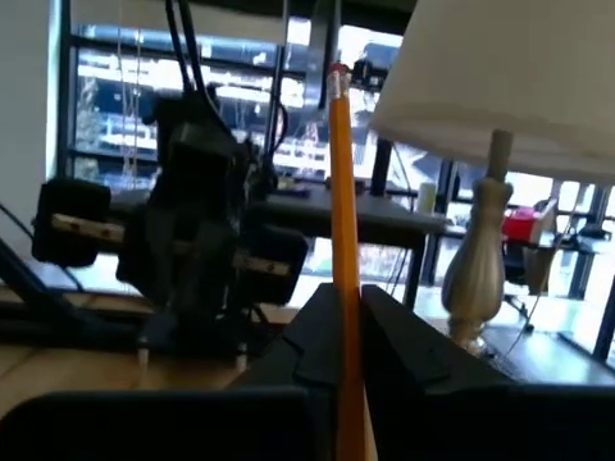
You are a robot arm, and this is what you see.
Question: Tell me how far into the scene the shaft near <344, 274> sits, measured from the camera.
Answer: about 103 mm

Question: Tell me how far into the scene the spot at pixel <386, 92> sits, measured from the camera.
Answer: about 375 mm

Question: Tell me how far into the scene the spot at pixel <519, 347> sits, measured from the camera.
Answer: about 2852 mm

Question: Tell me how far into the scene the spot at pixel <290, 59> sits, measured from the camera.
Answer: about 3454 mm

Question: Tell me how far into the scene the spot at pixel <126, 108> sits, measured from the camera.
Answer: about 3217 mm

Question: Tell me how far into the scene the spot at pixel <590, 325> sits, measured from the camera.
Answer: about 3171 mm

